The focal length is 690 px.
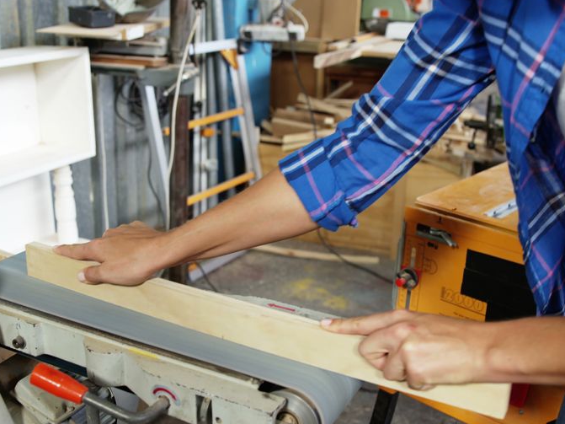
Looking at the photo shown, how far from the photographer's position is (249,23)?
3461mm

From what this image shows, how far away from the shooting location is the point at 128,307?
1.10 m

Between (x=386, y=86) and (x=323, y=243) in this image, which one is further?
(x=323, y=243)

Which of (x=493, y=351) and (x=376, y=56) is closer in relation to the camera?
(x=493, y=351)

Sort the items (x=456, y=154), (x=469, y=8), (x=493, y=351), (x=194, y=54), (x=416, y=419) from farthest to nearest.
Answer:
1. (x=456, y=154)
2. (x=194, y=54)
3. (x=416, y=419)
4. (x=469, y=8)
5. (x=493, y=351)

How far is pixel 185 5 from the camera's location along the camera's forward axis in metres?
2.45

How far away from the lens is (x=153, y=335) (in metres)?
1.01

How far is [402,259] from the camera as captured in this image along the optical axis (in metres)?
1.67

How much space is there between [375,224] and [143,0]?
1.66m

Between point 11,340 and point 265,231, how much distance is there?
43 centimetres

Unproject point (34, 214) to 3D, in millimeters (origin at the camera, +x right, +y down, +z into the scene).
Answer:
(-896, 9, 2491)

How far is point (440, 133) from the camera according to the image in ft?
3.46

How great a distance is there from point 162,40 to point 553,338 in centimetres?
205

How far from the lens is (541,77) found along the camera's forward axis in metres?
0.83

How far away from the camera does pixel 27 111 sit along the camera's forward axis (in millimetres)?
2381

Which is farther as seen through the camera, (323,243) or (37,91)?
(323,243)

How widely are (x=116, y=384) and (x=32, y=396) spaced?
17 centimetres

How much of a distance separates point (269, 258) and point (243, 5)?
124cm

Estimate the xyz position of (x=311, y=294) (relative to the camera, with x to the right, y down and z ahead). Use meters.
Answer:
(0.13, 0.36, 3.06)

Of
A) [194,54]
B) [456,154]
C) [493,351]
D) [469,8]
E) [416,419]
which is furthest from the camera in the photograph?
[456,154]

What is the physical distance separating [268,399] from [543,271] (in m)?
0.44

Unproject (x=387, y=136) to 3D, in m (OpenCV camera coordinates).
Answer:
(0.16, -0.11, 1.03)

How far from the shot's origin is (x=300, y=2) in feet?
12.7
